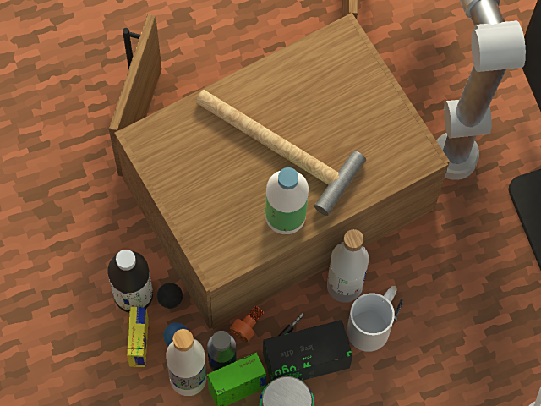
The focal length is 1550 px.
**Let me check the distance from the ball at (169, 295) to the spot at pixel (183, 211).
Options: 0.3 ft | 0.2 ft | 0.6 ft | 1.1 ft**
0.6 ft

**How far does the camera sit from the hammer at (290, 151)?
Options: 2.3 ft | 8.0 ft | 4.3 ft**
8.0 ft

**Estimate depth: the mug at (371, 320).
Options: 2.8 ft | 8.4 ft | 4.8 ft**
8.4 ft

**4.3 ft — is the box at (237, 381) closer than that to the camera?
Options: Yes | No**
No

